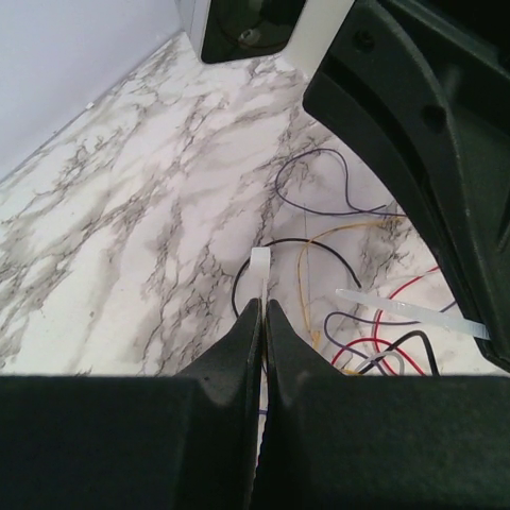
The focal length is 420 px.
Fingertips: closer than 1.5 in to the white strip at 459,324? No.
